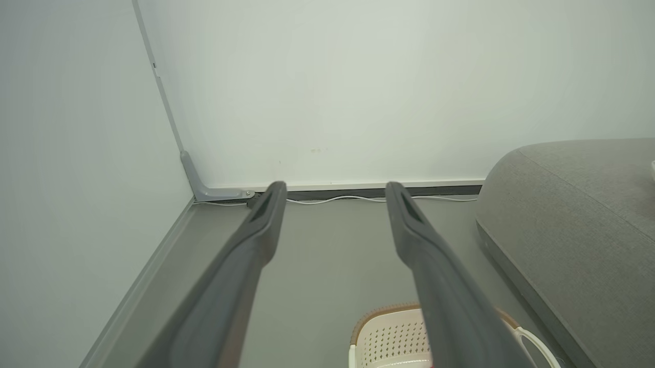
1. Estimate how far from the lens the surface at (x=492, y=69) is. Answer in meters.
Roughly 0.691 m
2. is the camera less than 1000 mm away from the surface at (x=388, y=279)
Yep
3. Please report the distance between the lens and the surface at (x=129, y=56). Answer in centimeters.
Roughly 53.1 cm
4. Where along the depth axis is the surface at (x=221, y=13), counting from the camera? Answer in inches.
Roughly 23.1 in
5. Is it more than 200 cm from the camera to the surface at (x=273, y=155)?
Nope
